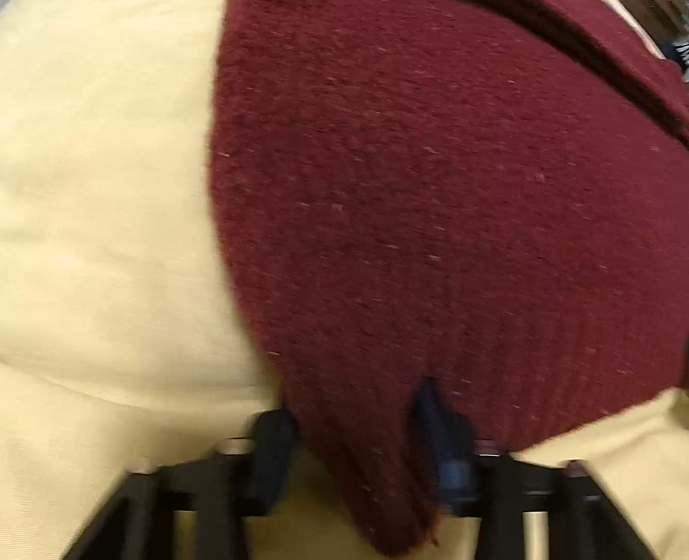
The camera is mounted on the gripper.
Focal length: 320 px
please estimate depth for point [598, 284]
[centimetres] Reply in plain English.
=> The camera sees point [598, 284] at a depth of 10.1 centimetres.
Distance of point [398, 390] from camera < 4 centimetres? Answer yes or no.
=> No
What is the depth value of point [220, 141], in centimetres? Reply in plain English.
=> Relative to the camera, point [220, 141] sits at a depth of 8.7 centimetres.
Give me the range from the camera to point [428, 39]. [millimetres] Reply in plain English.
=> From where the picture was taken, point [428, 39] is about 101 millimetres away.
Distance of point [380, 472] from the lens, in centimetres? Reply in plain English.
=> From the lens, point [380, 472] is about 8.3 centimetres away.
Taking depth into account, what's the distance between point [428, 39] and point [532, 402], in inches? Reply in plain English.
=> The distance from point [428, 39] to point [532, 402] is 5.8 inches.
